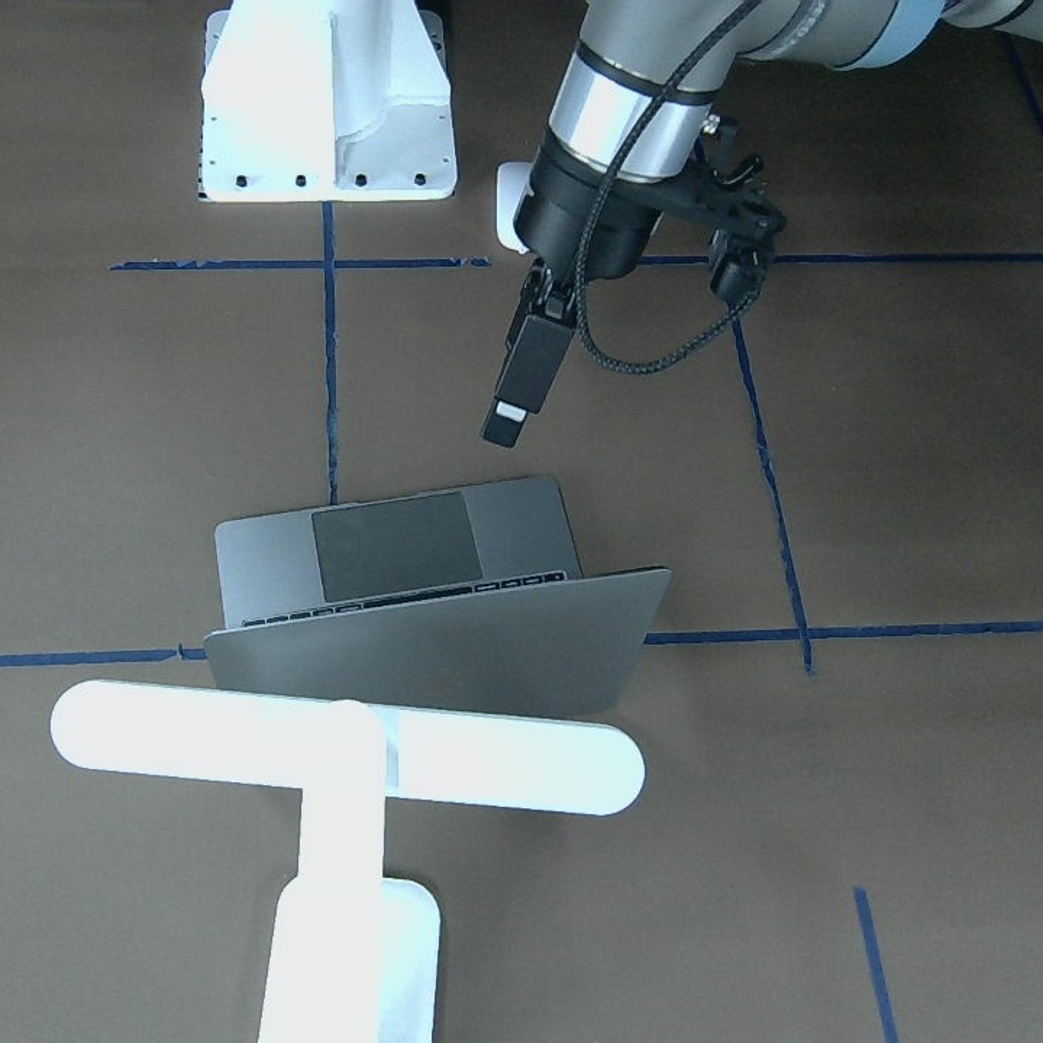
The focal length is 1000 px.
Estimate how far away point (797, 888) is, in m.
0.77
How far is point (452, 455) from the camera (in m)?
0.92
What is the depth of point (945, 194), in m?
1.07
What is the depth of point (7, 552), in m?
0.86
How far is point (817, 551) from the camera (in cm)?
89.0
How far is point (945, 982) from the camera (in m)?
0.75
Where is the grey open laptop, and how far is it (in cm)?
(472, 606), 64.1 cm
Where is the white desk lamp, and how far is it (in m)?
(354, 959), 0.416 m
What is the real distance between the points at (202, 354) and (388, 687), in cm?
41.3
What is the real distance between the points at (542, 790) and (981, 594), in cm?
61.6
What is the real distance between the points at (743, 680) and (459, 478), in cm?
29.8
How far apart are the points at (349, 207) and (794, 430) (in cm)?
49.3
